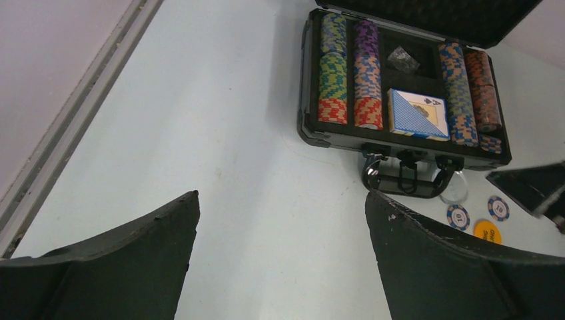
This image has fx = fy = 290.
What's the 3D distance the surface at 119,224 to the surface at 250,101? The real-world distance between the surface at 119,224 and the surface at 250,101 is approximately 9.1 inches.
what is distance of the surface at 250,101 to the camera The camera sees the surface at 250,101 at a depth of 16.4 inches.
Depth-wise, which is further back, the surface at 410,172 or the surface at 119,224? Of the surface at 410,172 and the surface at 119,224, the one sitting further away is the surface at 410,172.
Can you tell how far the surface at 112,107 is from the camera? The depth of the surface at 112,107 is 14.5 inches.
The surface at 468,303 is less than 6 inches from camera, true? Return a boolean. True
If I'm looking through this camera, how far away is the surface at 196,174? Looking through the camera, the surface at 196,174 is about 14.5 inches away.
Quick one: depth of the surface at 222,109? From where the picture was taken, the surface at 222,109 is about 15.8 inches away.
